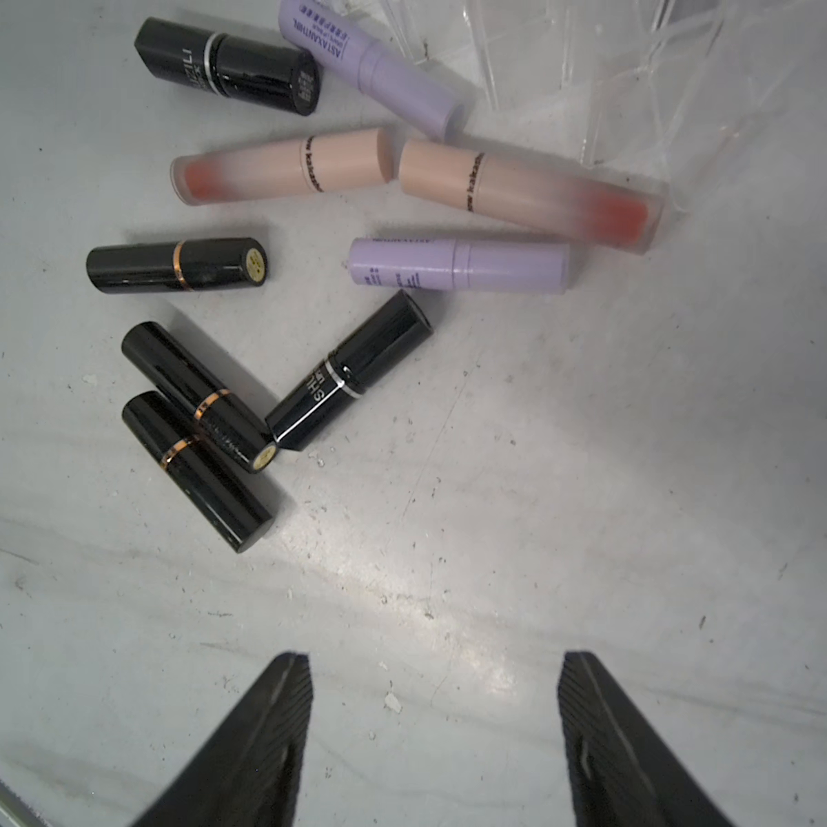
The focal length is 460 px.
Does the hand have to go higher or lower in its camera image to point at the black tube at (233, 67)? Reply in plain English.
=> To face the black tube at (233, 67) head-on, the arm should shift in its camera frame up.
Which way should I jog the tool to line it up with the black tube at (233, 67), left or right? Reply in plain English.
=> For alignment with the black tube at (233, 67), the direction of travel is left.
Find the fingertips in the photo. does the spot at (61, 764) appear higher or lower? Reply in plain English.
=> The spot at (61, 764) is lower in the photo.
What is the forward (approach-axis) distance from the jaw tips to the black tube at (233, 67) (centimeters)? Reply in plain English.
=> The approach depth from the fingertips to the black tube at (233, 67) is about 15.6cm.
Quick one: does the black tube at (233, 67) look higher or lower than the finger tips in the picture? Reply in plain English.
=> The black tube at (233, 67) is higher in the picture.
